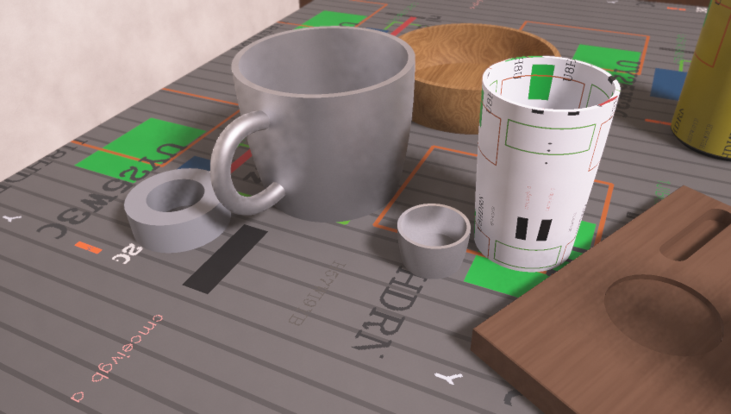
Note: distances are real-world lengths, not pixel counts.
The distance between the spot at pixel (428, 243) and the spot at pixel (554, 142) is 3.5 inches.
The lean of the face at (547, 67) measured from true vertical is 1 degree.
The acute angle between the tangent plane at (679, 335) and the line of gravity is 90 degrees.
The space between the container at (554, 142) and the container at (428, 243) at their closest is 0.3 inches.
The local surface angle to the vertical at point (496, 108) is 1 degree.
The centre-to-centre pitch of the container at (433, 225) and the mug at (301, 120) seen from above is 3.6 inches.
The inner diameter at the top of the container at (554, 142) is 2.2 inches.
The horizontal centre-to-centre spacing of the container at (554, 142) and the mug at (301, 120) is 4.8 inches.
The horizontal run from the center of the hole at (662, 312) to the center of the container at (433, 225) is 4.3 inches.
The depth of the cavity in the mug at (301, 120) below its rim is 3.1 inches.
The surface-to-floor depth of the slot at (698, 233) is 0.3 inches.
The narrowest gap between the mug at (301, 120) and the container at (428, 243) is 1.1 inches.
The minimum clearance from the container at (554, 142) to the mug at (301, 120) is 1.7 inches.
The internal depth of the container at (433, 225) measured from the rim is 0.7 inches.
